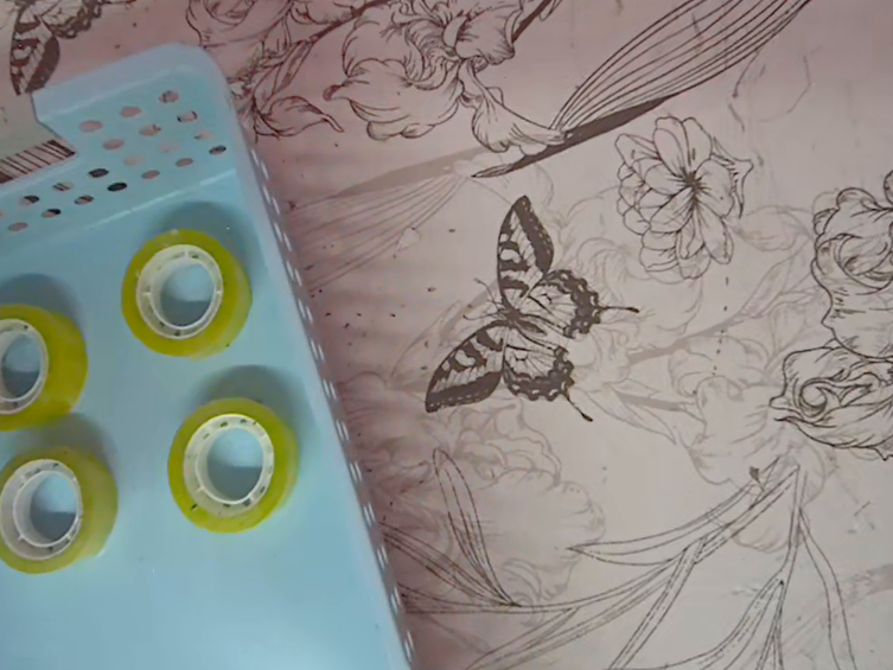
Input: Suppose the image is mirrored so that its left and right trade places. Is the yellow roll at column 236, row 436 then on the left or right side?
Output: right
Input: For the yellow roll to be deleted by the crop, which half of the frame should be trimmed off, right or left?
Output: left
